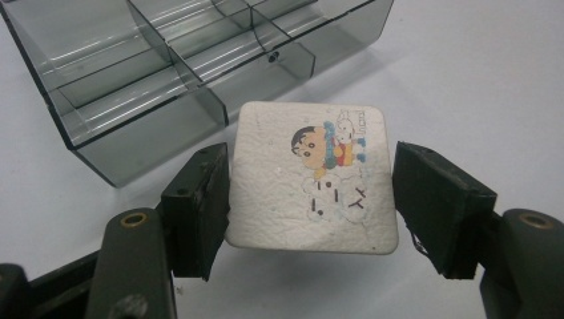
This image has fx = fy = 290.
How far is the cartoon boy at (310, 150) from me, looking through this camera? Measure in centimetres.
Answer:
9.6
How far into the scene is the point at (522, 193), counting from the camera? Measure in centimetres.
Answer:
14.7
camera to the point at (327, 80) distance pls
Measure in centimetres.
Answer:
18.6
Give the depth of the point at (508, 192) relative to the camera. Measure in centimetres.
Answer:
14.7
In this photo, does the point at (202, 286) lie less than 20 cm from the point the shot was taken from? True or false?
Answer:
true
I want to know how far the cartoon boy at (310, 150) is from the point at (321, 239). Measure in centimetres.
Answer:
2.9
